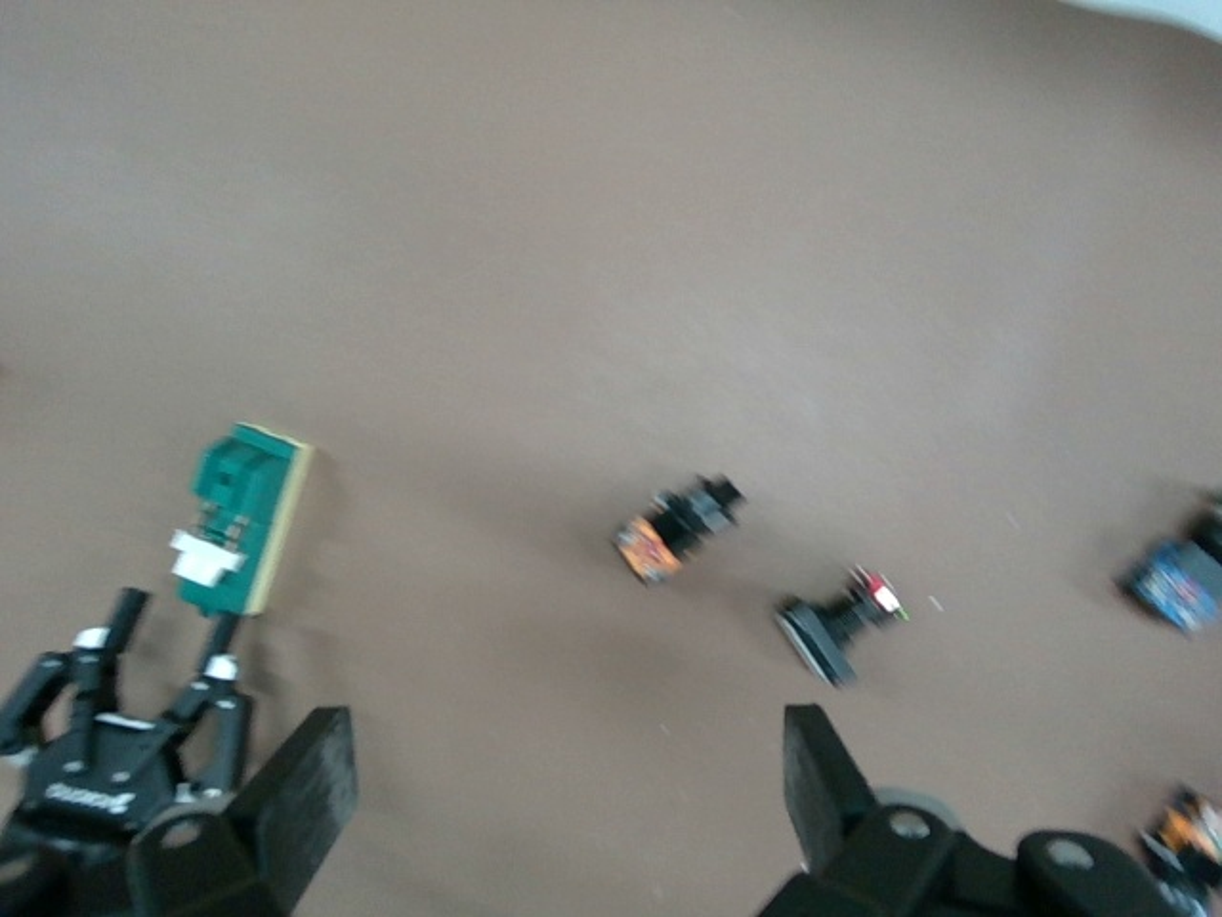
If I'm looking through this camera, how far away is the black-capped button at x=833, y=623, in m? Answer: The camera is 0.428 metres from the black-capped button at x=833, y=623.
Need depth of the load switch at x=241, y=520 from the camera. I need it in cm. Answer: Its depth is about 45.4 centimetres.
